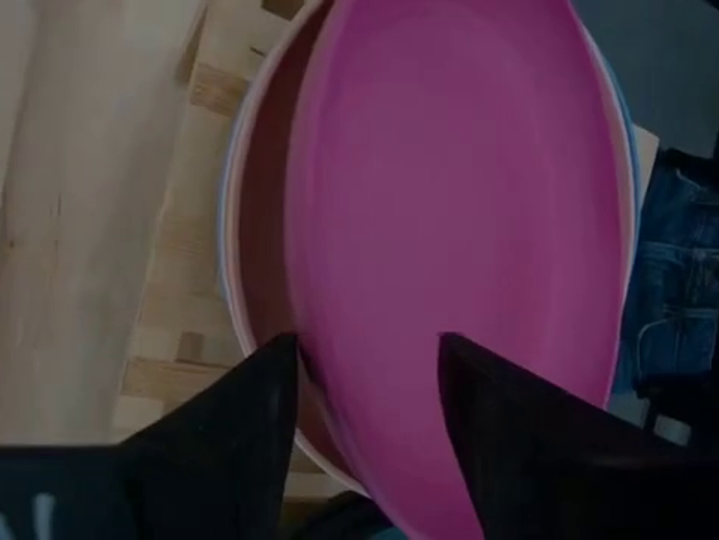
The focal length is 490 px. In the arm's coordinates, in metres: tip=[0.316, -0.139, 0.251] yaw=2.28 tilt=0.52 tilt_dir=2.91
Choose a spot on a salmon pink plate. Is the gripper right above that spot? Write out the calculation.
Salmon pink plate: pixel (453, 201)
Going straight down, the gripper lands at: (327, 340)
Offset right in the picture ≈ 0.070 m
Offset up in the picture ≈ 0.044 m
Picture right, in the arm's axes = (cos(yaw), sin(yaw)) = (cos(2.28), sin(2.28)) = (-0.651, 0.759)
Picture up, in the arm's axes = (-sin(yaw), cos(yaw)) = (-0.759, -0.651)
Move = offset right · picture right + offset up · picture up = 0.070 · (-0.651, 0.759) + 0.044 · (-0.759, -0.651) = (-0.079, 0.024) m
Goal = tip + move = (0.316, -0.139) + (-0.079, 0.024) = (0.237, -0.115) m
Distance to move = √((-0.079)² + 0.024²) = 0.083 m
Lined up (within 0.02 m)? 0.083 ≥ 0.02, so no
